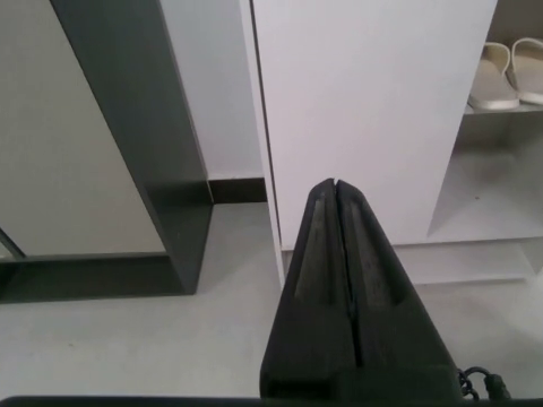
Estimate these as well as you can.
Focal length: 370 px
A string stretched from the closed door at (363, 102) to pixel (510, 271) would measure 48 cm.
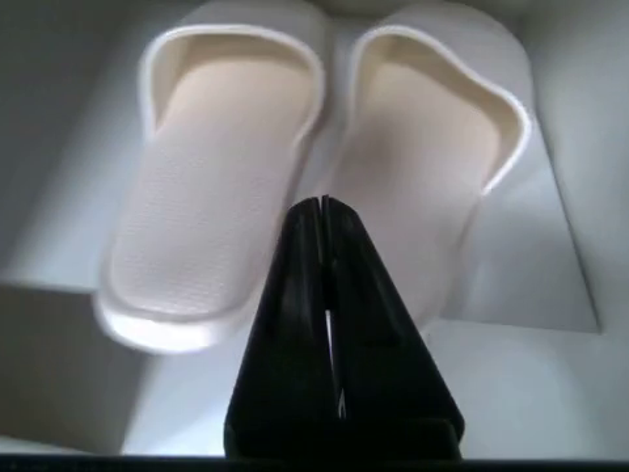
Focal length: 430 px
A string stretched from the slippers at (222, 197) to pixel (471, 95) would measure 13 cm.
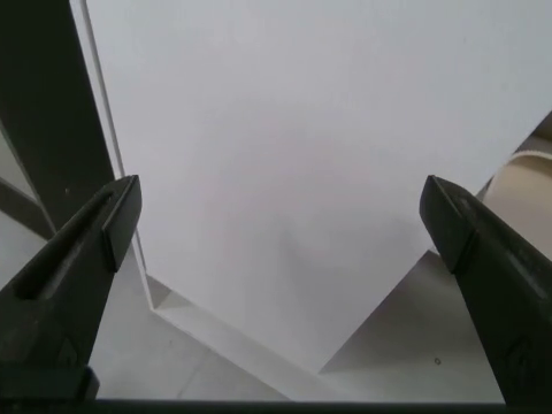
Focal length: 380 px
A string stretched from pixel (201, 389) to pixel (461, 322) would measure 39 cm.
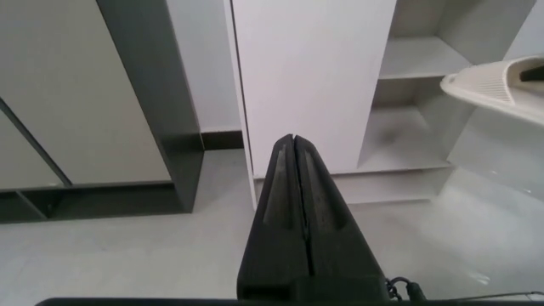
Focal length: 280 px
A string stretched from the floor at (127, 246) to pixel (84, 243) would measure 11 cm.
